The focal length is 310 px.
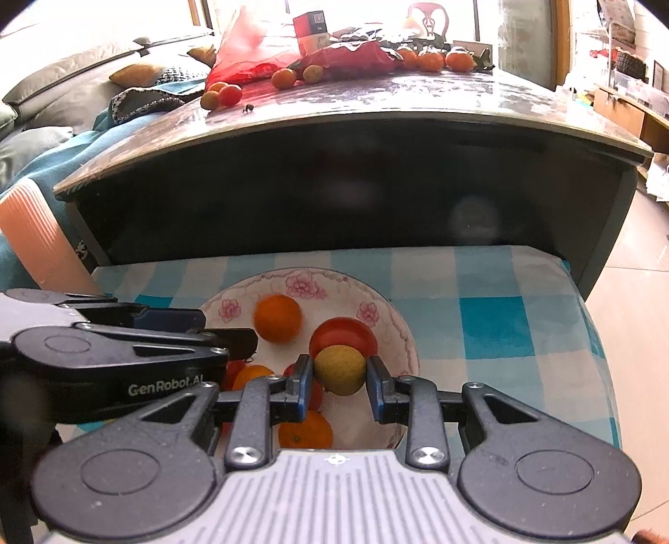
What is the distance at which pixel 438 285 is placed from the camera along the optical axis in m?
0.25

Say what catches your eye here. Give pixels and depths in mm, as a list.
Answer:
- red bag [250, 55]: 502 mm
- orange [277, 317]: 220 mm
- plate [401, 330]: 195 mm
- box [311, 31]: 413 mm
- yellow fruit [338, 370]: 136 mm
- desk [418, 96]: 207 mm

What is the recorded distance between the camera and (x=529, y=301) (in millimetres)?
223

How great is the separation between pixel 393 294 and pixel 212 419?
19.7 cm

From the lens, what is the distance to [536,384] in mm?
179

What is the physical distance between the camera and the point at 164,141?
0.759 feet

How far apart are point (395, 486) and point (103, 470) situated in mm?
58

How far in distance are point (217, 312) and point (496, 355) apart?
0.721ft

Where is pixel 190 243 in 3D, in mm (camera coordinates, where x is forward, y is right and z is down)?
(315, -161, -52)

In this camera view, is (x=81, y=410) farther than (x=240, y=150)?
No

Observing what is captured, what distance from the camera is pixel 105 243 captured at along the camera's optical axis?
33.8 cm

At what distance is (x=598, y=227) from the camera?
21.9 centimetres

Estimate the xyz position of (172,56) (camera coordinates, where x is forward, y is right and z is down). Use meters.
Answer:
(0.938, -0.726, -1.035)

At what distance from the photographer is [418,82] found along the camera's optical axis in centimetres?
27.9

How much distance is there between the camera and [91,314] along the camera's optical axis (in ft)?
0.43

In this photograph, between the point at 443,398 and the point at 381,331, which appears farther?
the point at 381,331

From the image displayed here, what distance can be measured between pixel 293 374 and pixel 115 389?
2.60 inches

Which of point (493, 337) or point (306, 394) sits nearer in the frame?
point (306, 394)
